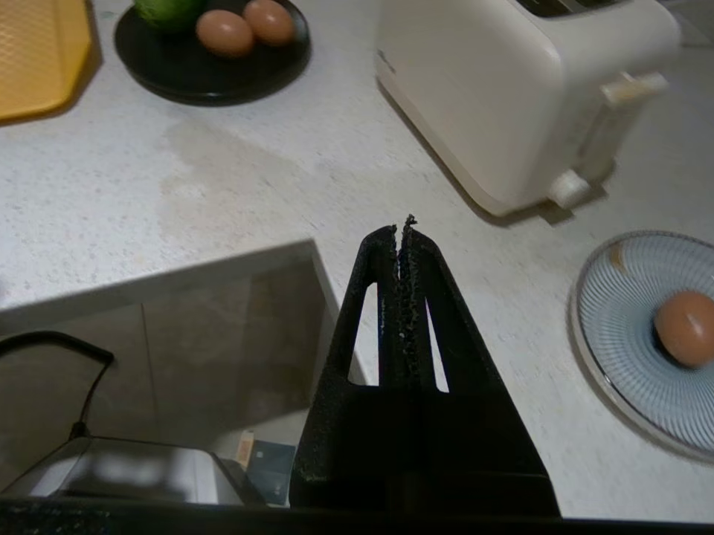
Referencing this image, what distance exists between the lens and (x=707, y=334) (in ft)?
1.103

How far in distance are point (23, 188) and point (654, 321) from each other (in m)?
0.521

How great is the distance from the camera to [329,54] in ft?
1.746

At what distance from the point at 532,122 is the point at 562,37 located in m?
0.054

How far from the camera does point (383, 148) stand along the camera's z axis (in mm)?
464

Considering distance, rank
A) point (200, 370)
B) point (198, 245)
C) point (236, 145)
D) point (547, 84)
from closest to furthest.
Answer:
1. point (547, 84)
2. point (198, 245)
3. point (236, 145)
4. point (200, 370)

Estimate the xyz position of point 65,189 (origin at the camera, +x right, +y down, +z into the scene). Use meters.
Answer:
(-0.249, -0.067, 0.403)

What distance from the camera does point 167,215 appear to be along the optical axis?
0.399 metres

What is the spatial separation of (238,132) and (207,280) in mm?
152

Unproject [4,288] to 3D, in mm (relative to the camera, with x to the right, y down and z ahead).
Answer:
(-263, 16, 351)

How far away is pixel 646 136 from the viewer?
0.511m

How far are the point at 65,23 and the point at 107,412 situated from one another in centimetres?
88.3

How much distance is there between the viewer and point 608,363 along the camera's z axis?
35.5cm

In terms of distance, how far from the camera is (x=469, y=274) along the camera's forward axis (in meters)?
0.399

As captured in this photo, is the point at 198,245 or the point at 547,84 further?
the point at 198,245

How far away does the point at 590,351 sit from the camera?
34.0 cm

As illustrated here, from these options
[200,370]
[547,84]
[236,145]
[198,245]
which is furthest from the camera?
[200,370]

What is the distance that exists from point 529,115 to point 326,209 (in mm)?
178

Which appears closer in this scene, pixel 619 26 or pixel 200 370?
pixel 619 26

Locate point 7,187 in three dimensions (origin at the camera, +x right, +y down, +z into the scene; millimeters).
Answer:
(-295, -68, 398)

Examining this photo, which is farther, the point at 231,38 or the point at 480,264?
the point at 231,38

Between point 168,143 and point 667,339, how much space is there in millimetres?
444

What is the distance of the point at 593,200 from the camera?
0.455 meters
